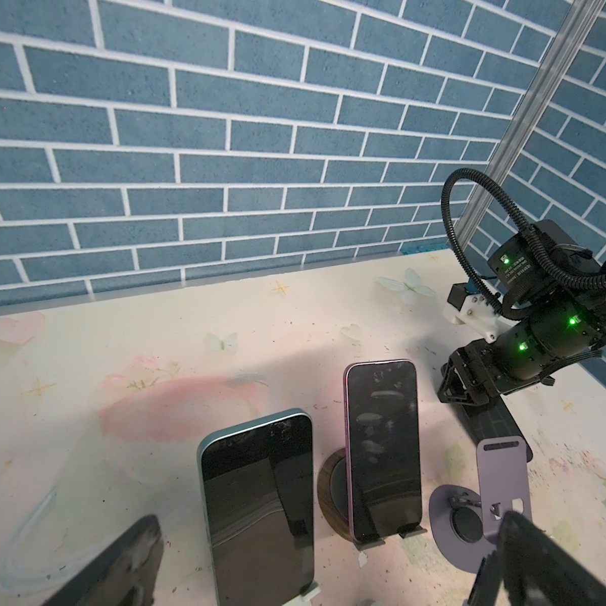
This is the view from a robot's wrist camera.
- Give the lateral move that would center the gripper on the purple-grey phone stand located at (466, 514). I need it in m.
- 0.148 metres to the right
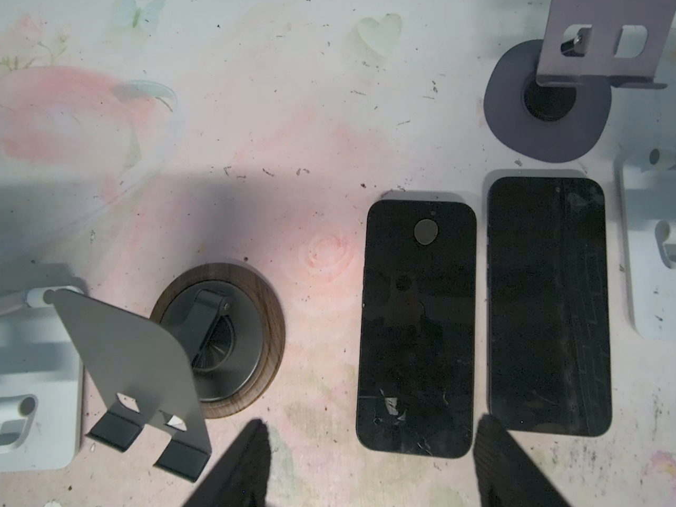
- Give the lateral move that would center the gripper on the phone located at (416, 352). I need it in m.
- 0.033 metres to the right
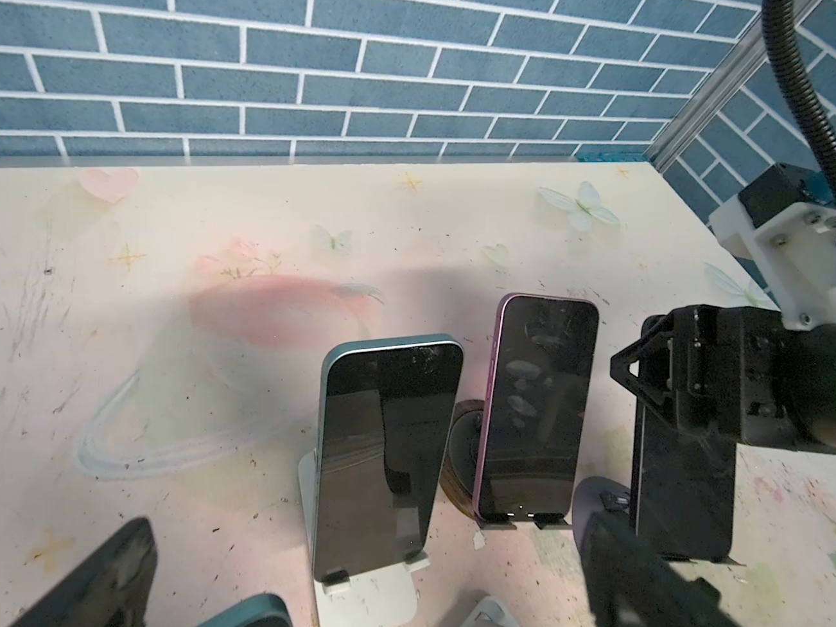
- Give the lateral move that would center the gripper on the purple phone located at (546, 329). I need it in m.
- 0.116 metres to the right
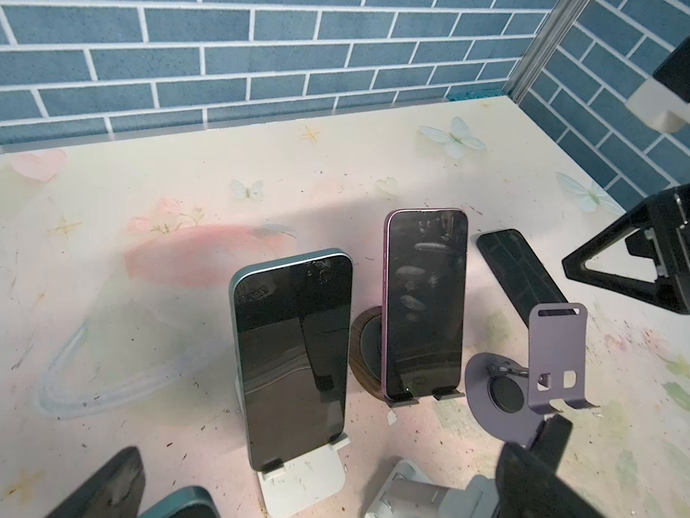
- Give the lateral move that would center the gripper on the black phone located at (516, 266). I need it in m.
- 0.250 metres to the right
